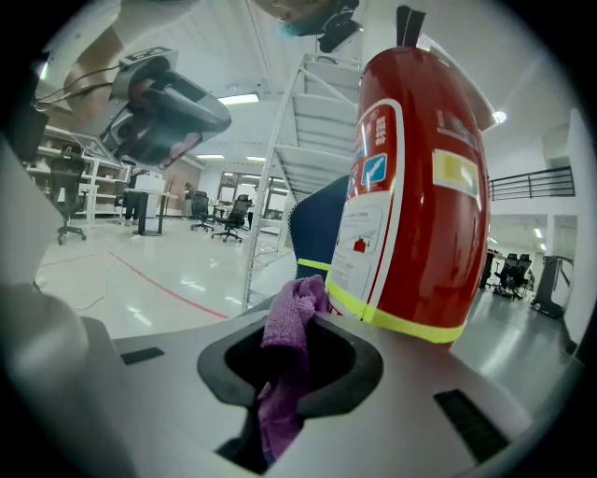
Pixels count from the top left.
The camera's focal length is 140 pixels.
Operator: So how far away from us is the spot at (x=312, y=115) in this picture (inches)?
Robot: 31.8
Operator: If you measured from the camera, would the spot at (x=277, y=319) or the spot at (x=302, y=184) be closer?
Robot: spot at (x=277, y=319)
Operator: Judge whether the cloth near (x=288, y=322) lies more than 1.4 inches away from the camera. (Y/N)
Robot: Y.
